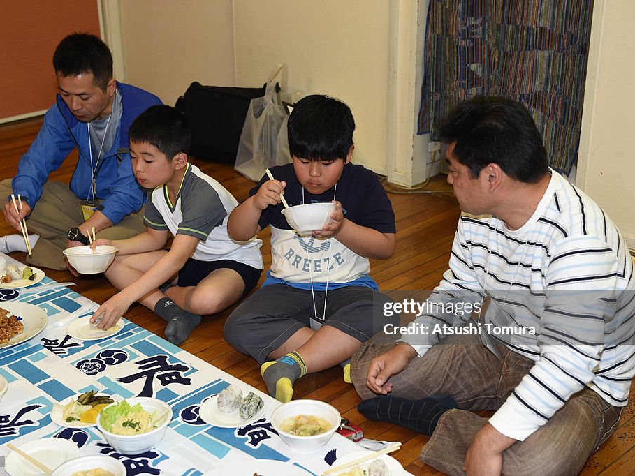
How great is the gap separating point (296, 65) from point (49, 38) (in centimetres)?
203

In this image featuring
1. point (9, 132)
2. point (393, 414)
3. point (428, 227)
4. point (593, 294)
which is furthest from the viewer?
point (9, 132)

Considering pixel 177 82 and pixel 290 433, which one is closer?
pixel 290 433

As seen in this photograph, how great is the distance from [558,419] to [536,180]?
1.74 ft

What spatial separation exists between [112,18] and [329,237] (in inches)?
147

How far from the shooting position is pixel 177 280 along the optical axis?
8.69 ft

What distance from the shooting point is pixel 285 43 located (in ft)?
13.6

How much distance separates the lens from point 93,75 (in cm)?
264

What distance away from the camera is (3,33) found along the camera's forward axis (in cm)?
486

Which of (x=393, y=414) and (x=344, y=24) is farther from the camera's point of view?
(x=344, y=24)

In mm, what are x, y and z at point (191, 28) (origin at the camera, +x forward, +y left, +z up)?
(4735, 816, 1349)

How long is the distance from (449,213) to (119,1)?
3084 mm

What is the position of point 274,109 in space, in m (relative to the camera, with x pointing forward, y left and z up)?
(3.99, 0.23, 0.69)

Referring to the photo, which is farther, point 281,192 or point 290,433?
point 281,192

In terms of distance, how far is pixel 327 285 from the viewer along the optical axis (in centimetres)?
227

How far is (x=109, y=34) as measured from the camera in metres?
5.30

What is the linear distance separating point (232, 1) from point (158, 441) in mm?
3266

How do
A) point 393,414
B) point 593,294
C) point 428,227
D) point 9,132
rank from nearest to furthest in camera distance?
point 593,294
point 393,414
point 428,227
point 9,132

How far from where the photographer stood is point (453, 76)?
139 inches

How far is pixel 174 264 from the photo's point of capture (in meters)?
2.28

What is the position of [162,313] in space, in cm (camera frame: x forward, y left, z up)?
(245, 52, -25)

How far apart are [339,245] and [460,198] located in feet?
2.18

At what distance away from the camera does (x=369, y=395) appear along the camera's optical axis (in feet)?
6.57
